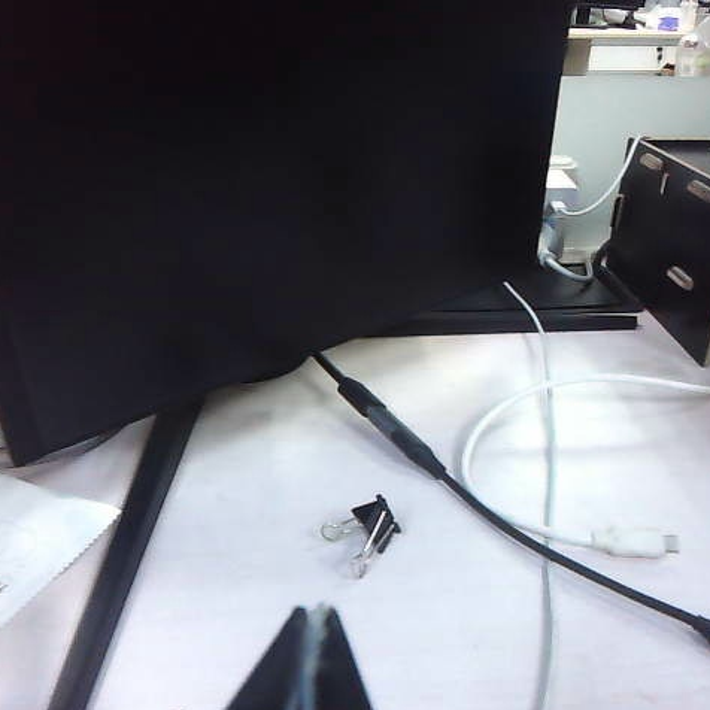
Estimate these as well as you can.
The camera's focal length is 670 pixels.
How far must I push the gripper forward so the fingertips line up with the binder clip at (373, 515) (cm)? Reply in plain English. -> 17.4 cm in the pointing direction.
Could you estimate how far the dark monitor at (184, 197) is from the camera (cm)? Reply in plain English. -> About 30.2 cm from the camera.
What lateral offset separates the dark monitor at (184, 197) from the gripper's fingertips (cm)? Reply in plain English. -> That's 8.2 cm left.
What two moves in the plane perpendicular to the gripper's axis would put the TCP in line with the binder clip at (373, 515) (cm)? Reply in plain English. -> Shift 0.3 cm right and 13.5 cm down.
